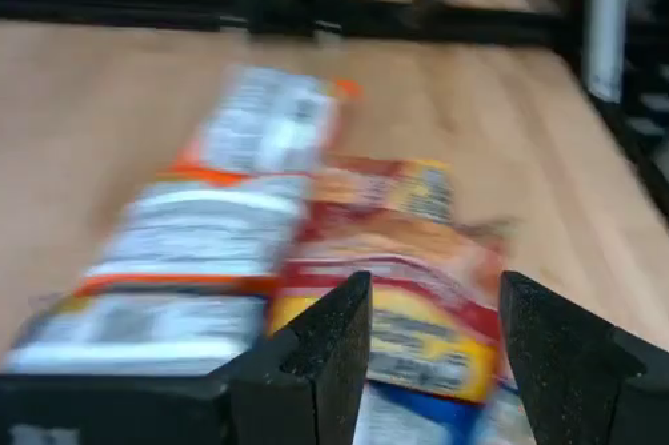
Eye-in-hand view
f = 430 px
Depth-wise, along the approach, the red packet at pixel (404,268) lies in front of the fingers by 4.6 inches.
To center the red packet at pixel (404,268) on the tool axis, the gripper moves 0.2 inches left and 2.1 inches down.
